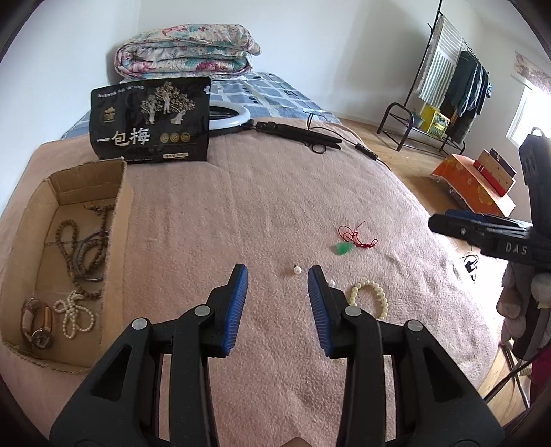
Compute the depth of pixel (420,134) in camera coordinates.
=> approx. 2.00 m
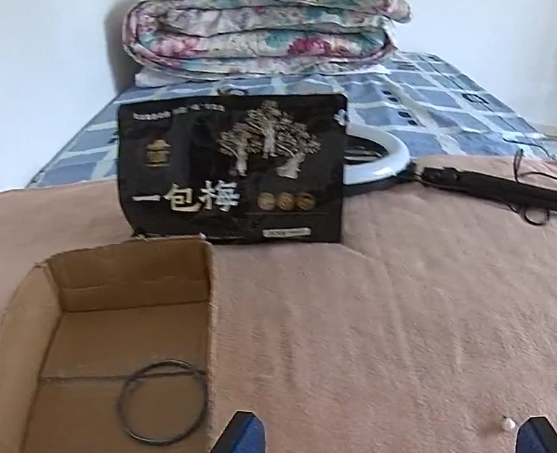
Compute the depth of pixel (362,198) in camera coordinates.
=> approx. 0.54 m
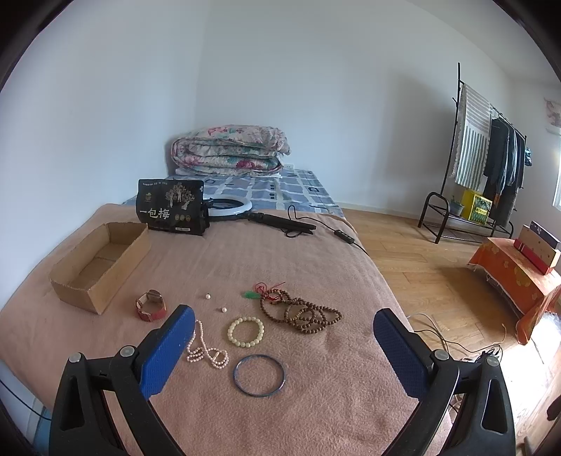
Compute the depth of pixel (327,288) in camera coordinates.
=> approx. 0.43 m
